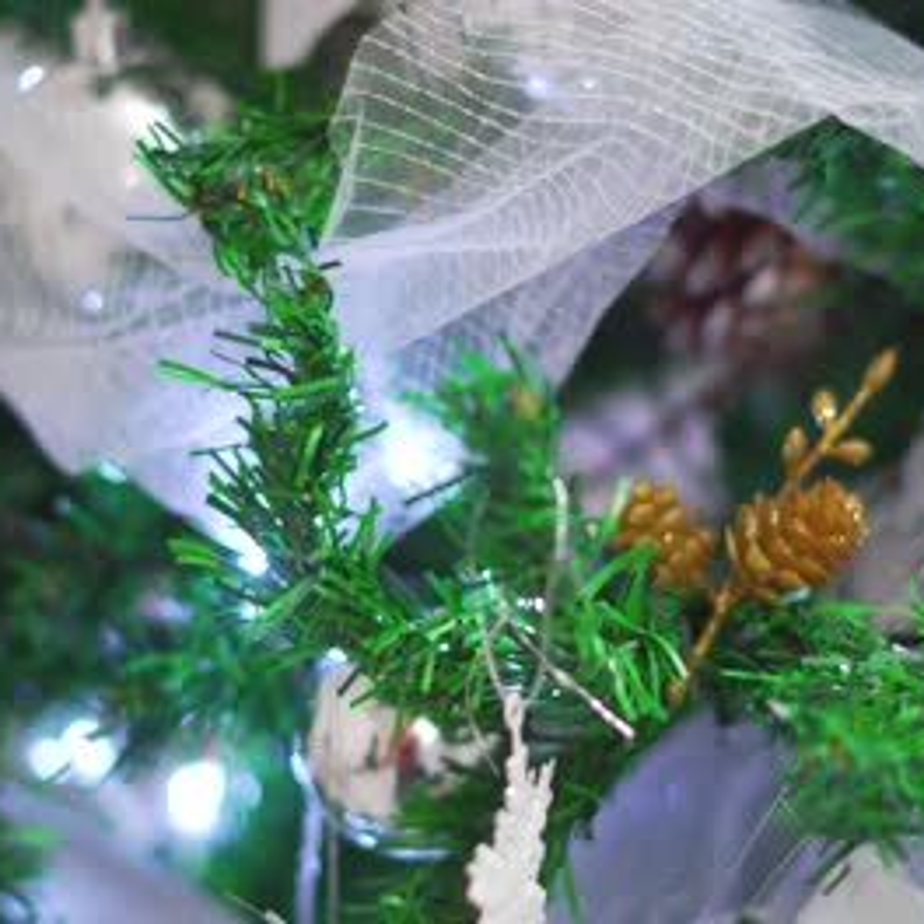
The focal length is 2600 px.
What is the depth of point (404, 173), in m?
0.65
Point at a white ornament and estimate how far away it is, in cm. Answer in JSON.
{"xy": [372, 754], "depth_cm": 69.0}
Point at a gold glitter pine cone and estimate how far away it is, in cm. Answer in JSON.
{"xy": [796, 540], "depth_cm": 64.8}
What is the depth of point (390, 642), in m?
0.62
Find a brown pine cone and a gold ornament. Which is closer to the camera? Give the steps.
Brown pine cone: pixel (736, 288), depth: about 94.8 cm
Gold ornament: pixel (768, 523), depth: about 65.3 cm
Compare the depths: 65.3 < 94.8
Closer to the camera: gold ornament
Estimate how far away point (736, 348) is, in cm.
96.0
